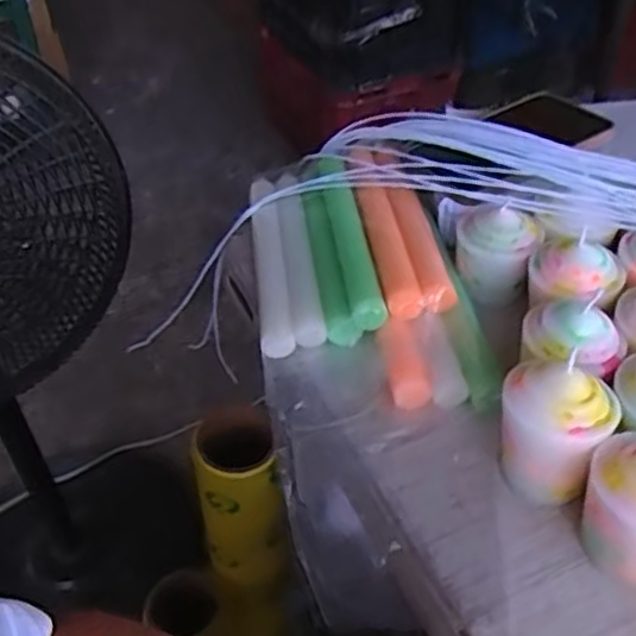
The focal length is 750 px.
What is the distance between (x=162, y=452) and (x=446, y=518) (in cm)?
100.0

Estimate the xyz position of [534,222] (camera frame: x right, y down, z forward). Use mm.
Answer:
(147, -65, 521)

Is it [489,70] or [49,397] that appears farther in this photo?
[489,70]

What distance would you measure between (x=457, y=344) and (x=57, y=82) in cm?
43.0

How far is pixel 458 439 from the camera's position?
45.1cm

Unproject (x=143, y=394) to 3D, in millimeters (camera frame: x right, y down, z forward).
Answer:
(-336, 145, 1440)

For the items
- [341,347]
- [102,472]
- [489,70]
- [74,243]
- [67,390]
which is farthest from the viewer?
[489,70]

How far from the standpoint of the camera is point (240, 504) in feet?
2.62

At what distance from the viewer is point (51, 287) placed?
2.584ft

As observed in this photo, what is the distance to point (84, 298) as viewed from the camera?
0.80 meters

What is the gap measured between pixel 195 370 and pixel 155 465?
0.637 ft

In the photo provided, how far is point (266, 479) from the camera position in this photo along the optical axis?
0.78 metres

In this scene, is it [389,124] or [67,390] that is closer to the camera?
[389,124]

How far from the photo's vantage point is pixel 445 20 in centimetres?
164.2

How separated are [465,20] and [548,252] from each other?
1327 millimetres

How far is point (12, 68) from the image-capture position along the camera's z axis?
25.12 inches

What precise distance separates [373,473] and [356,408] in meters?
0.04

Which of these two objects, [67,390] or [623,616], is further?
[67,390]

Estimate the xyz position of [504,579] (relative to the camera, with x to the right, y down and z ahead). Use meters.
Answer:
(0.094, 0.131, 0.398)

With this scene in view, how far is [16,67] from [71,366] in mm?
996

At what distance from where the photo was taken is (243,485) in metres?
0.78

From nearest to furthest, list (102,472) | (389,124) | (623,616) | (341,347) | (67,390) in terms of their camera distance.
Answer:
(623,616) < (341,347) < (389,124) < (102,472) < (67,390)

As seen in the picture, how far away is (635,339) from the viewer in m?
0.45
